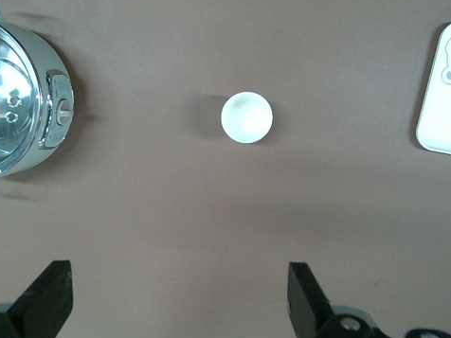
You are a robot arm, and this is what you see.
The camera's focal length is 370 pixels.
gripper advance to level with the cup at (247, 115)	16 inches
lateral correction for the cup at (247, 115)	3 inches to the right
